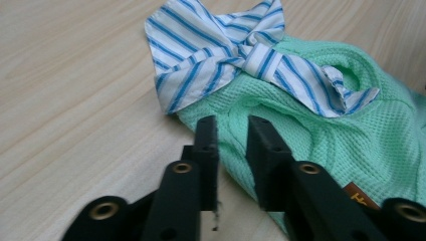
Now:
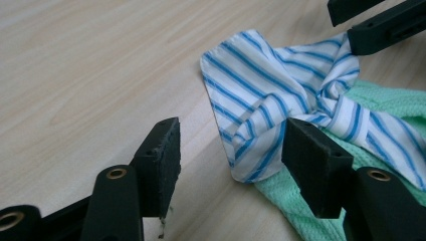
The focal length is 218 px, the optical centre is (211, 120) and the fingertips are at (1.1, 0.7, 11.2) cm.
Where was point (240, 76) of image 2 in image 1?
[178, 36]
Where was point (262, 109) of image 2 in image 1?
[190, 58]
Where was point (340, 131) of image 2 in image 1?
[252, 69]
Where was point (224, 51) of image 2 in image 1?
[163, 14]
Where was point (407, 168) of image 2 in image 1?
[306, 96]
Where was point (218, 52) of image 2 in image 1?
[158, 16]
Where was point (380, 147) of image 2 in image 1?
[285, 80]
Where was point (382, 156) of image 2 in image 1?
[285, 87]
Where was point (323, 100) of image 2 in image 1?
[242, 47]
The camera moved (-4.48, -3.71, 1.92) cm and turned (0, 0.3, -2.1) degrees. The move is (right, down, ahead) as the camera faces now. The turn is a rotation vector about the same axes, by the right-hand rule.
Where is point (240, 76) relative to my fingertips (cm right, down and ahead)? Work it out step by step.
Match in image 1: (178, 36)
Lens distortion: small
Corrected for the turn = (178, 36) rotated by (0, -0.3, 2.1) degrees = (180, 35)
Shift in x = 180 - 240 = -60 px
Pixels from centre = 180 - 211 = -31 px
Depth = (focal length * move right - pixels from centre * move ahead) / shift = (218 * (-4.48) - (-31) * 1.92) / (-60) = (-976.64 - (-59.52)) / (-60) = -917.12 / (-60) = 15.3 cm
Right of the camera = (x - centre x) * depth / focal length = (240 - 211) * 15.3 / 218 = 2.0 cm
Down from the camera = (y - centre y) * depth / focal length = (76 - 120) * 15.3 / 218 = -3.1 cm
Offset = (right, down, depth) - fingertips = (2.0, -3.1, 15.3) - (1.1, 0.7, 11.2) = (0.9, -3.8, 4.1) cm
Between the fingers? no
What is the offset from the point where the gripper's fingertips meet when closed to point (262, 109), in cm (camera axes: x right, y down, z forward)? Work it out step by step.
Match in image 1: (190, 58)
Lens distortion: small
Corrected for the turn = (190, 58) rotated by (0, -0.3, 2.1) degrees = (191, 57)
Shift in x = 191 - 262 = -71 px
Pixels from centre = 191 - 211 = -20 px
Depth = (focal length * move right - pixels from centre * move ahead) / shift = (218 * (-4.48) - (-20) * 1.92) / (-71) = (-976.64 - (-38.4)) / (-71) = -938.24 / (-71) = 13.2 cm
Right of the camera = (x - centre x) * depth / focal length = (262 - 211) * 13.2 / 218 = 3.1 cm
Down from the camera = (y - centre y) * depth / focal length = (109 - 120) * 13.2 / 218 = -0.7 cm
Offset = (right, down, depth) - fingertips = (3.1, -0.7, 13.2) - (1.1, 0.7, 11.2) = (2.0, -1.4, 2.0) cm
Between the fingers? no
